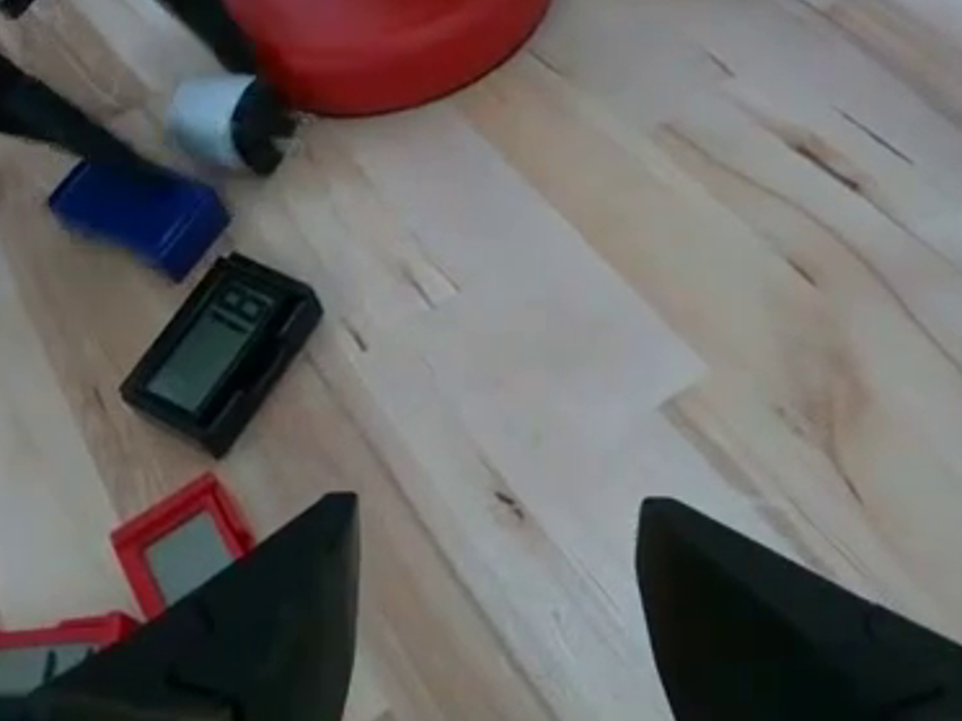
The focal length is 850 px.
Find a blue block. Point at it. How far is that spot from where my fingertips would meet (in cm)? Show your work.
Where the fingertips would meet: pixel (505, 532), depth: about 10.9 cm
Blue block: pixel (153, 213), depth: about 29.7 cm
Ahead = object depth - fingertip depth = 29.7 - 10.9 = 18.8 cm
Right of the fingertips: about -10.5 cm
Down from the fingertips: about -8.1 cm
Total distance = sqrt(ahead^2 + right^2 + down^2) = sqrt(18.8^2 + (-10.5)^2 + (-8.1)^2) = 23.0 cm
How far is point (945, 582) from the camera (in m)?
0.21
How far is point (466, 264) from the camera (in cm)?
28.4
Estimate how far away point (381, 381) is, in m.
0.27
